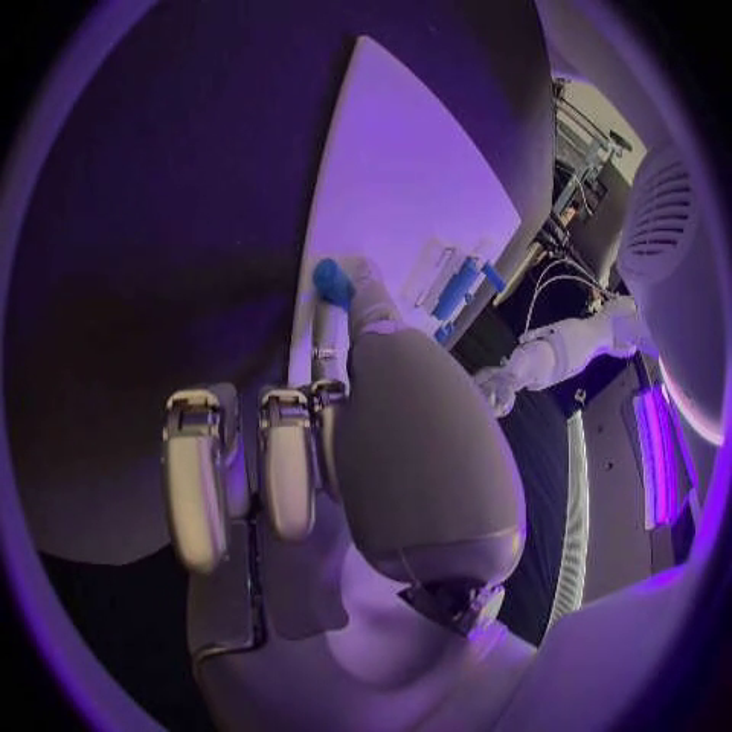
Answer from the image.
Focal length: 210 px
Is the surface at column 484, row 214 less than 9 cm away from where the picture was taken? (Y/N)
N
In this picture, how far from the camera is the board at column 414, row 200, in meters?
0.111 m
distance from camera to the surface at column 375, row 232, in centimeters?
11.4 cm
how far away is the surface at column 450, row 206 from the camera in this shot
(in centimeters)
13.4 cm
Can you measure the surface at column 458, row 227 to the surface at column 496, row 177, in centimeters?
6.4 cm
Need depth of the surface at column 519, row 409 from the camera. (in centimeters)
128.6 cm
